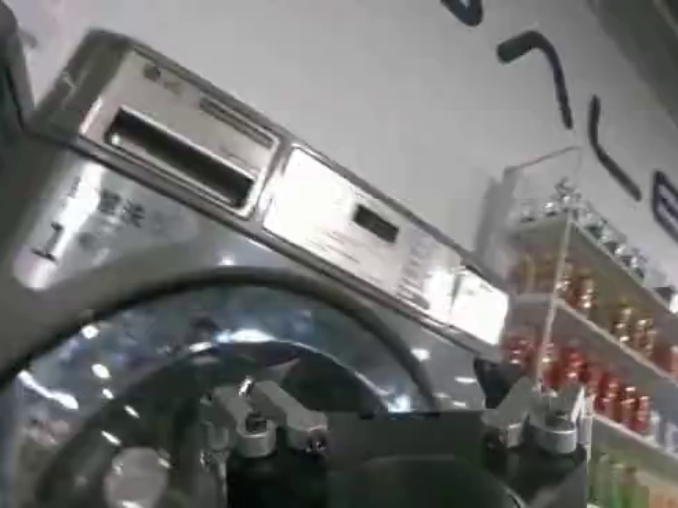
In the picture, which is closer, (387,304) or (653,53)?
(387,304)

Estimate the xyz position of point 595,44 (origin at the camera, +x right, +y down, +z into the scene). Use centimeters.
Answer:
(155.2, -126.4, 266.3)

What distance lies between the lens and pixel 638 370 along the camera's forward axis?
1938 millimetres

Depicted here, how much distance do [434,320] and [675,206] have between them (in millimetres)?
3460

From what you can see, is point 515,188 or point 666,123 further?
point 666,123

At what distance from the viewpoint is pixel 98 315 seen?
0.416m

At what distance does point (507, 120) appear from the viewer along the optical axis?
84.43 inches

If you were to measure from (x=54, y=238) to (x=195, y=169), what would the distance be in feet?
0.454

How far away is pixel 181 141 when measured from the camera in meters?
0.471

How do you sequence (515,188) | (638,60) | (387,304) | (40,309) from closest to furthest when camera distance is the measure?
(40,309)
(387,304)
(515,188)
(638,60)

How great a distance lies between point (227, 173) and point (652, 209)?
10.896ft

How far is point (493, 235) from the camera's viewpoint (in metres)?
1.936

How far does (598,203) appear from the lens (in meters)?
2.548

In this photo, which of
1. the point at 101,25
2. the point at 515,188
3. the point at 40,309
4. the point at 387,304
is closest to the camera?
the point at 40,309

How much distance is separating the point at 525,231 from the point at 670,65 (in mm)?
2547

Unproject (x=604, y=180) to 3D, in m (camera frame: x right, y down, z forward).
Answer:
(1.575, -0.440, 2.608)

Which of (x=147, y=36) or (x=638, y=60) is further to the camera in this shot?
(x=638, y=60)

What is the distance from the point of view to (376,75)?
173.4cm

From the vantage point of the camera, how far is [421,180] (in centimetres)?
181.5

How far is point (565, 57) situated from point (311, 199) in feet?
8.383

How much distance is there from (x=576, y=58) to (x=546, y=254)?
1437 mm

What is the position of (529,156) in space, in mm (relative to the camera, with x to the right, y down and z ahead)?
(950, -485, 2222)

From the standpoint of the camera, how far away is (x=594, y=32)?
2.673 meters
